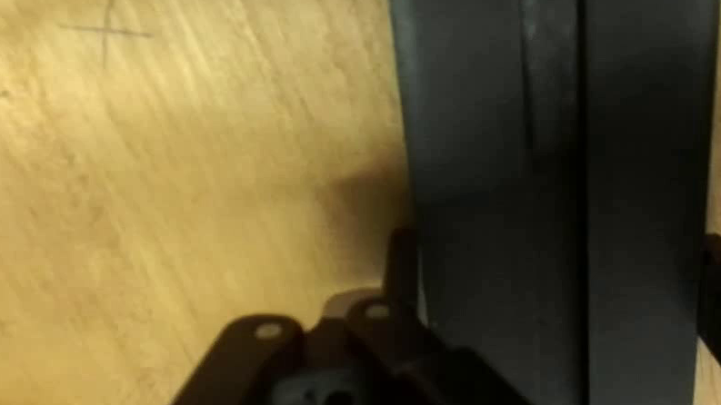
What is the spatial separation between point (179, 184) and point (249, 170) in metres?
0.02

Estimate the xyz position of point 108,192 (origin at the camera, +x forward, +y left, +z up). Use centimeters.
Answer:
(17.2, 6.1, 0.3)

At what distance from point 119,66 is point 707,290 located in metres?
0.14

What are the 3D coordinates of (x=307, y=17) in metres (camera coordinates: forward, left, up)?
(0.147, 0.011, 0.041)

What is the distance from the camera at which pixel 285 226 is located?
0.558ft

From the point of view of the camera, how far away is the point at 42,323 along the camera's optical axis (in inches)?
7.55

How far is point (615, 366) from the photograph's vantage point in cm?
16.0

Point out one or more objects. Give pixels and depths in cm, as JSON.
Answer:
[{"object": "flat grooved black bar", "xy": [476, 70], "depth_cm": 13.6}]

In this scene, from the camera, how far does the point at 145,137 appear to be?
0.16 m

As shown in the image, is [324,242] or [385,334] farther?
[324,242]

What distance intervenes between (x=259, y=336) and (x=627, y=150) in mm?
84

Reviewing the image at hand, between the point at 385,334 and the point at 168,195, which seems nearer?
the point at 385,334

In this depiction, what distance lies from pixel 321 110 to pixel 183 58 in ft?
0.11

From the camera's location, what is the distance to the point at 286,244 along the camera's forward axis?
17.2 centimetres

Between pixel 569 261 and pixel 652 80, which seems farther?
pixel 569 261

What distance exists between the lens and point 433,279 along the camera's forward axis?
6.20 inches

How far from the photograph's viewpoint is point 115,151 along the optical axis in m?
0.17

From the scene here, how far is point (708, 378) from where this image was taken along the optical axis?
17.7 centimetres
